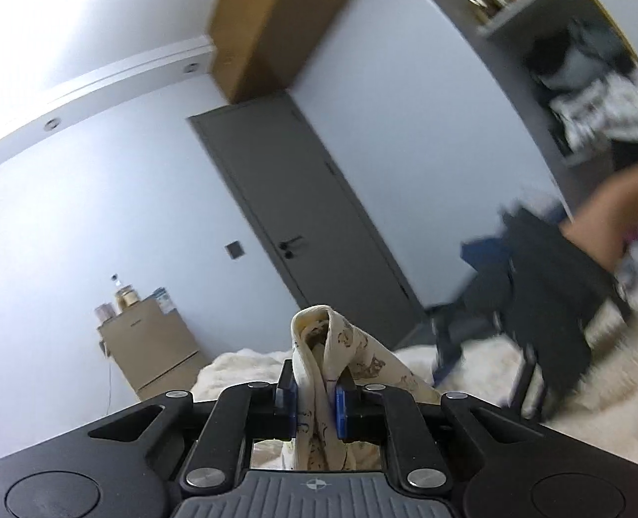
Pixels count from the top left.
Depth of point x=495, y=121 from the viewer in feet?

5.5ft

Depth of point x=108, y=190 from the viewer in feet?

6.8ft

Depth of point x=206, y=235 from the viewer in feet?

7.4ft

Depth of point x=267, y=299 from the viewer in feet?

7.6ft

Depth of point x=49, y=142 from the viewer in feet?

6.4ft

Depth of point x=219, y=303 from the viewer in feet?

7.1ft

